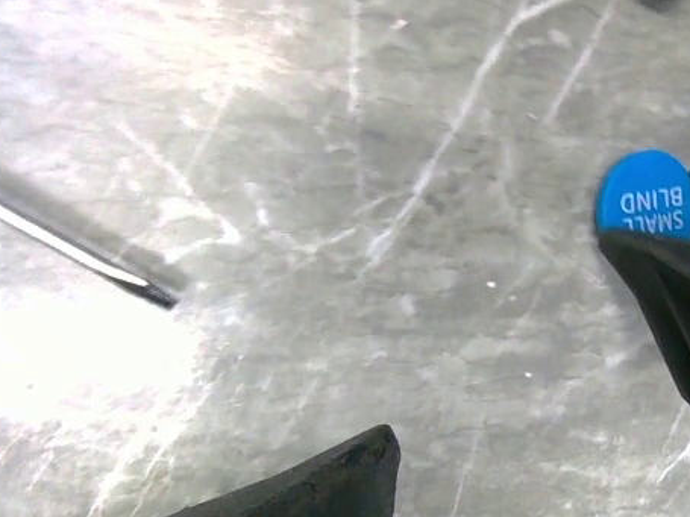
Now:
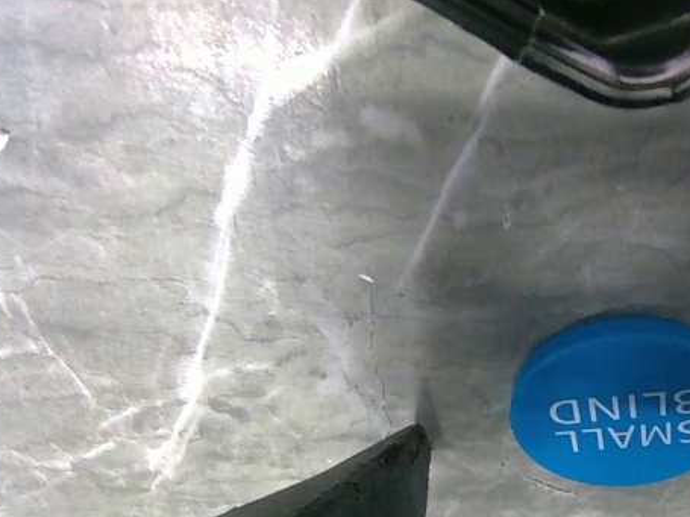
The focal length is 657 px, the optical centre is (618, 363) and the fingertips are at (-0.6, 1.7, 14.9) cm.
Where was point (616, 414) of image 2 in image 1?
[648, 206]
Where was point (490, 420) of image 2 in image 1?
[570, 219]
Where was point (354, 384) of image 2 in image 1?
[507, 186]
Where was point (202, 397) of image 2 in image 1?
[424, 192]
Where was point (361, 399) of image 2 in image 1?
[508, 198]
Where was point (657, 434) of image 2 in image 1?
[665, 222]
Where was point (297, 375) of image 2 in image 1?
[481, 177]
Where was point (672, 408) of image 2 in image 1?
[670, 201]
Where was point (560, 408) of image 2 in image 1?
[625, 200]
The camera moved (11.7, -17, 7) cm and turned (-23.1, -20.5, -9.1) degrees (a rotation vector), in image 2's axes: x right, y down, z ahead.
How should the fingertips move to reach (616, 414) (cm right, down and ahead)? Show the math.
Match in image 1: (648, 206)
Lens distortion: small
With the camera's turn undone = (648, 206) rotated by (23.1, 20.5, 9.1) degrees = (998, -131)
Disparity in y = -131 − 414 = -545 px
Pixels from centre = -131 − 363 = -494 px
Depth = (focal length × move down − pixels from centre × move ahead) / disparity = (657 × (-17) − (-494) × 7) / (-545) = (-11169 − (-3458)) / (-545) = -7711 / (-545) = 14.1 cm
Right of the camera = (x − centre x) × depth / focal length = (616 − 618) × 14.1 / 657 = 0.0 cm
Down from the camera = (y − centre y) × depth / focal length = (414 − 363) × 14.1 / 657 = 1.1 cm
Offset = (right, down, depth) − fingertips = (0.0, 1.1, 14.1) − (-0.6, 1.7, 14.9) = (0.6, -0.6, -0.8) cm
If I closed now, would that point be between the fingertips? yes
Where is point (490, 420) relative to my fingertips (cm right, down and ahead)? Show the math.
Match in image 1: (570, 219)
Lens distortion: small
With the camera's turn undone = (570, 219) rotated by (23.1, 20.5, 9.1) degrees = (884, -110)
Disparity in y = -110 − 420 = -530 px
Pixels from centre = -110 − 363 = -473 px
Depth = (focal length × move down − pixels from centre × move ahead) / disparity = (657 × (-17) − (-473) × 7) / (-530) = (-11169 − (-3311)) / (-530) = -7858 / (-530) = 14.8 cm
Right of the camera = (x − centre x) × depth / focal length = (490 − 618) × 14.8 / 657 = -2.9 cm
Down from the camera = (y − centre y) × depth / focal length = (420 − 363) × 14.8 / 657 = 1.3 cm
Offset = (right, down, depth) − fingertips = (-2.9, 1.3, 14.8) − (-0.6, 1.7, 14.9) = (-2.3, -0.4, -0.1) cm
If I closed now, would that point be between the fingertips? maybe
